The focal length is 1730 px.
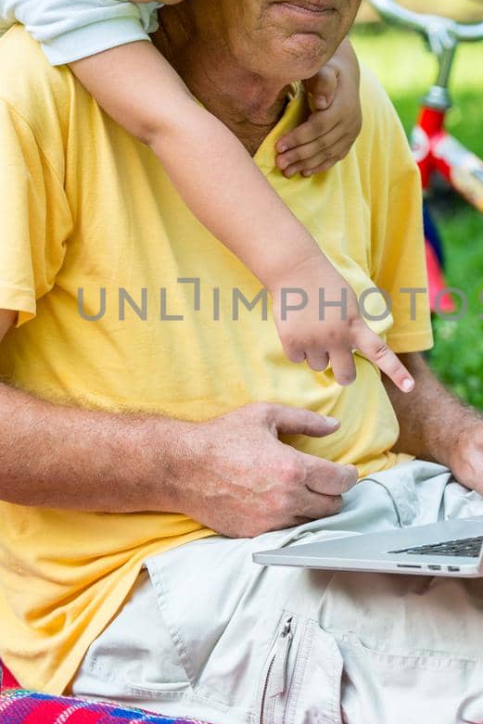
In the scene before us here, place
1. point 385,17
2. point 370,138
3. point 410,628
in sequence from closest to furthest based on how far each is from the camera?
point 410,628 → point 370,138 → point 385,17

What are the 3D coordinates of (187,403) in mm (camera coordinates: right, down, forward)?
(-83, 64, 2681)

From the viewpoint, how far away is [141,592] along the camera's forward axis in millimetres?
2623

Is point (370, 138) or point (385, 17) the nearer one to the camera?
point (370, 138)

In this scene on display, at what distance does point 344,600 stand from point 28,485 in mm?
493

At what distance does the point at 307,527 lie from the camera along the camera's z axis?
8.46 ft

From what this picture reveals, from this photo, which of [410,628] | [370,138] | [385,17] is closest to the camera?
[410,628]

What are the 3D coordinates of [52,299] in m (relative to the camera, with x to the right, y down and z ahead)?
(-0.29, -0.10, 2.67)

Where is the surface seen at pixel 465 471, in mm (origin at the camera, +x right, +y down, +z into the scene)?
(387, 188, 2978)

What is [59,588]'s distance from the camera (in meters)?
2.70

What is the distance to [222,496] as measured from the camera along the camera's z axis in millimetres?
2567

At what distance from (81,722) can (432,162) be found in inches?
124

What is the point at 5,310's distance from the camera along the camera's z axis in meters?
2.55

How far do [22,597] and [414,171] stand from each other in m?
1.08

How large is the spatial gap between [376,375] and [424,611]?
0.54 m

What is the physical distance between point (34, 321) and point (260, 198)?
0.42 m

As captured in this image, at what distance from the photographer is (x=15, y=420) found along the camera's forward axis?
99.7 inches

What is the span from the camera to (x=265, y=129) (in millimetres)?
2871

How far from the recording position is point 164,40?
280 centimetres

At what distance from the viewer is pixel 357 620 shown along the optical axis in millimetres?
2521

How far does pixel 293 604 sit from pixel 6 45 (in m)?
0.94

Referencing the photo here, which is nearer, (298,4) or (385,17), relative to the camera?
(298,4)

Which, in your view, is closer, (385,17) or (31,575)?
(31,575)
